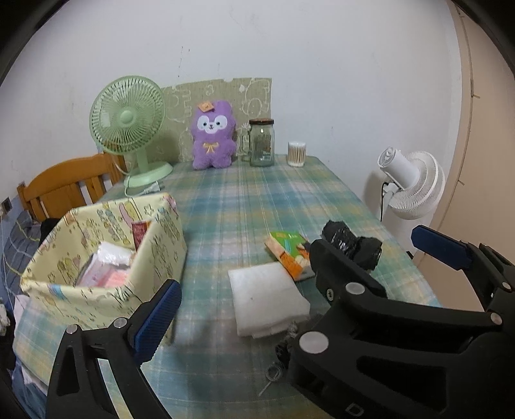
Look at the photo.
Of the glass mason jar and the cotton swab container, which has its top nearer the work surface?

The cotton swab container is less tall.

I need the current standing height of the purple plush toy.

It's 7.2 inches tall.

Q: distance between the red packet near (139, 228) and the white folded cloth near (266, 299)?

~6.2 inches

